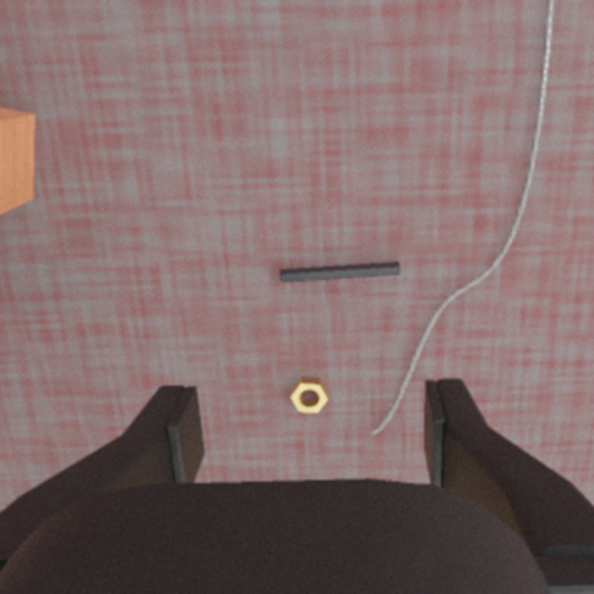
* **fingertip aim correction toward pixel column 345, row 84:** 5 mm right; 57 mm up.
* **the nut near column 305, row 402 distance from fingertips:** 267 mm.
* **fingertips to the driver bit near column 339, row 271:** 234 mm.
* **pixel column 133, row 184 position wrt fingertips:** 111 mm left; 5 mm up; 235 mm forward.
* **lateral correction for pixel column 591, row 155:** 140 mm right.
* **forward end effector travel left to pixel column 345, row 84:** 237 mm.
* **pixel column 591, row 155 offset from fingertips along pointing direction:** 240 mm.
